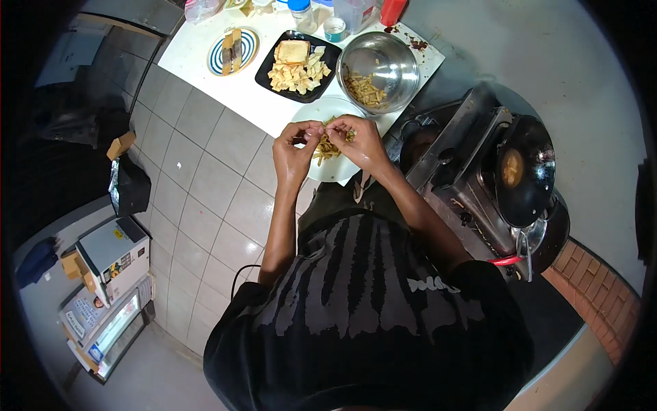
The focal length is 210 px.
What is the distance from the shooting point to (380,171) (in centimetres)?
34.8

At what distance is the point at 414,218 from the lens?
359mm

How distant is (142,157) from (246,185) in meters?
1.24

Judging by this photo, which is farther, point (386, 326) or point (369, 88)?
point (369, 88)

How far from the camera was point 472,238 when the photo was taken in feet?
2.18

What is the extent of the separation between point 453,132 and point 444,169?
0.14m

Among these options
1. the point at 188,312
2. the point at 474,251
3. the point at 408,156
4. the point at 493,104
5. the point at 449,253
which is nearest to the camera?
the point at 449,253

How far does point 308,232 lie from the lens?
0.56m

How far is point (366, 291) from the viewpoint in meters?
0.25

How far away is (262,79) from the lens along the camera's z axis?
53.9 cm

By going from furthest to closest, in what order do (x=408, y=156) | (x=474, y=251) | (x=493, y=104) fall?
1. (x=408, y=156)
2. (x=474, y=251)
3. (x=493, y=104)

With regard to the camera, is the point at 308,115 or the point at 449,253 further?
the point at 308,115

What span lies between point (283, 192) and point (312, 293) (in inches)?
7.86

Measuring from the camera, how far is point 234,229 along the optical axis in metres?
1.54

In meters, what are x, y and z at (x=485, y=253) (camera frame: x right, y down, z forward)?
(0.647, 0.176, 0.697)

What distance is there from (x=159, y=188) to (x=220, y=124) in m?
0.93

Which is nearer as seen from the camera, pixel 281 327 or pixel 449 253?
pixel 281 327

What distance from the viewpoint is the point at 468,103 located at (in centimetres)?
52.9

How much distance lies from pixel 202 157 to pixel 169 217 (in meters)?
0.72

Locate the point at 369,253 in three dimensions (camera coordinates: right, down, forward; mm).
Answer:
(60, 65, 327)

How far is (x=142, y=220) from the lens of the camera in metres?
1.56

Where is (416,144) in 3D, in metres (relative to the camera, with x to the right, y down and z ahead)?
(0.505, -0.405, 1.141)

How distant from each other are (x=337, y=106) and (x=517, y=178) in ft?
1.96
